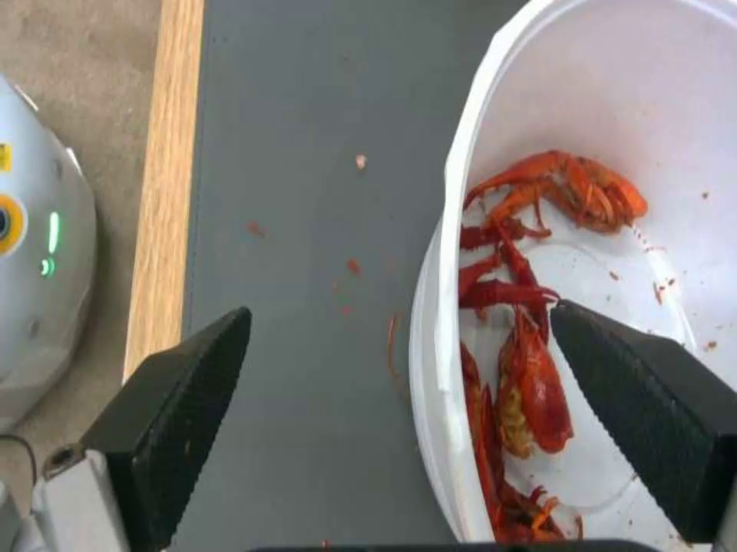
Quick check: how far is the bowl at (614, 154) from the spot at (345, 175)? Roughly is fine. 6 inches
Determine whether the spot at (655, 530) is located at a distance greater than 20 inches from the camera. Reply YES or NO. NO
Which sits in front relative to the camera, the spot at (31, 325) or the spot at (280, 82)? the spot at (280, 82)
How much distance lies between the spot at (655, 530) and the spot at (31, 325), point to point? Roughly is fine. 36 inches
i need the depth for the mat at (307, 231)
Roughly is fine. 8 inches
Is the bowl at (614, 154) less than 14 inches out from the lens? Reply YES or NO. YES
